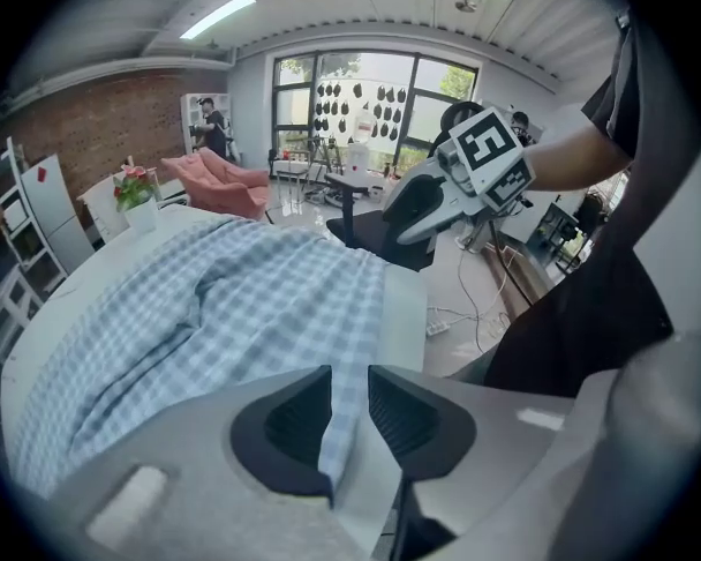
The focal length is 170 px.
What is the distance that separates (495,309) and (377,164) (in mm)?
2887

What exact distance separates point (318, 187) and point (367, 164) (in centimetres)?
93.2

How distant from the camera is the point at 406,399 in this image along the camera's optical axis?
7.6 cm

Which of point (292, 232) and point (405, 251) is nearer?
point (292, 232)

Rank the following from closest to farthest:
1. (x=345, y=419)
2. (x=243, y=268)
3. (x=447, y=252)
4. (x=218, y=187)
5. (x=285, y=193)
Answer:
(x=345, y=419) → (x=243, y=268) → (x=218, y=187) → (x=447, y=252) → (x=285, y=193)

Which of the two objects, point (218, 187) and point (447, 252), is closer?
point (218, 187)

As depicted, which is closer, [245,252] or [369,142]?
[245,252]

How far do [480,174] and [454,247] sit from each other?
2178 millimetres

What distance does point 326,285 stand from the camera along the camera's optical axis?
20.8cm

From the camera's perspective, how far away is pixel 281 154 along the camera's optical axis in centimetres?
309.9

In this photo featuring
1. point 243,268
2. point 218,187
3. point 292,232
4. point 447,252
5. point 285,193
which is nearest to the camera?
point 243,268

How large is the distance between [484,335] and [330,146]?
138.08 inches

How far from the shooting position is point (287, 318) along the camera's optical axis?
0.553 feet

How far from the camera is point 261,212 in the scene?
1.321 m

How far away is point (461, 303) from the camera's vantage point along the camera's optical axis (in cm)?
130.0

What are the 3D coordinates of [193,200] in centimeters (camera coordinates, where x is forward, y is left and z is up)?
(93.8, 114.6, 58.7)

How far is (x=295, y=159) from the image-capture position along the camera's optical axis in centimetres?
297.8

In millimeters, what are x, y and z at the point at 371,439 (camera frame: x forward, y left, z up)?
(103, -16, -119)

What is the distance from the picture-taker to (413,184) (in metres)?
0.221

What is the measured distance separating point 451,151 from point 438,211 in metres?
0.075

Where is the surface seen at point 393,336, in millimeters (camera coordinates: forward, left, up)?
(172, -45, -58)

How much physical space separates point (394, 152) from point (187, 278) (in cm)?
339.5

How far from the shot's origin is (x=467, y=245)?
6.395 feet
